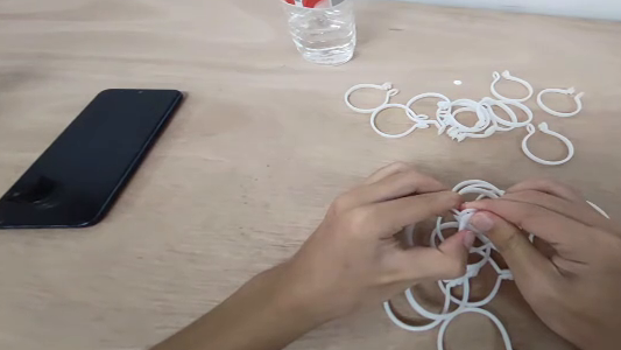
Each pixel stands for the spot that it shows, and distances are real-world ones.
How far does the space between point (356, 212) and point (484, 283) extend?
5.01 inches

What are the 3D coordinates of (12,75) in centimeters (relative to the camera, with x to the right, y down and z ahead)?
(-30.8, -14.7, 45.5)

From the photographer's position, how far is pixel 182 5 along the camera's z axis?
1.641 ft

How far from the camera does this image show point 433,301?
273 millimetres

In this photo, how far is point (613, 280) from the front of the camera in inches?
7.04

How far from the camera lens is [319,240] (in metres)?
0.24

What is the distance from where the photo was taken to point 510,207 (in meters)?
0.21

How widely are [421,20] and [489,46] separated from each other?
0.355 ft

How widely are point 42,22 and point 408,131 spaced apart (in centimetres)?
50.2

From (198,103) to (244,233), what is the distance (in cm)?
17.7

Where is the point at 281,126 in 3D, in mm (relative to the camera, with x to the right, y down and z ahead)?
(-28, -60, 361)

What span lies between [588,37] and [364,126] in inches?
14.01

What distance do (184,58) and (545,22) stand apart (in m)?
0.47

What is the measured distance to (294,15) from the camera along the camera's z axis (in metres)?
0.35

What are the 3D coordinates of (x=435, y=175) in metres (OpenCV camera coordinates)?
(0.105, 0.004, 0.312)

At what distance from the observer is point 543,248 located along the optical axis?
20.5 centimetres

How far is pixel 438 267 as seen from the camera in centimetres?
21.6

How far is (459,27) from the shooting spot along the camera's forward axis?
1.319ft
